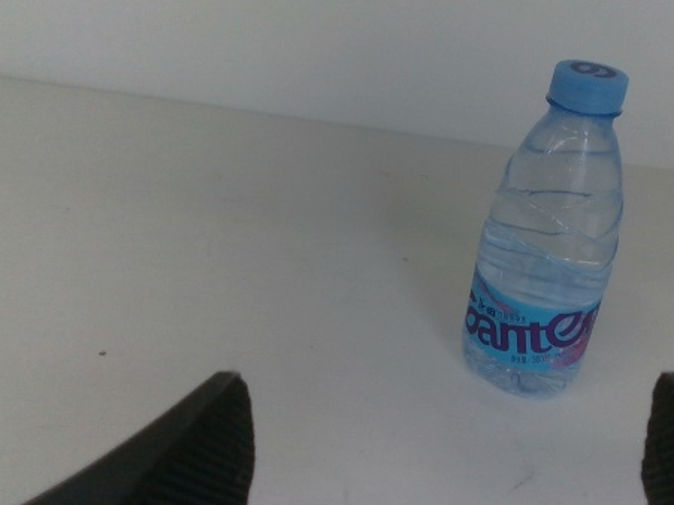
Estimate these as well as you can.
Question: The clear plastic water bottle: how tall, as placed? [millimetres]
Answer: Approximately 167mm.

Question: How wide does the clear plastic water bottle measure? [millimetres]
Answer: Approximately 58mm.

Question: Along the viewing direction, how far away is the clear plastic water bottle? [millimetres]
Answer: Approximately 301mm.

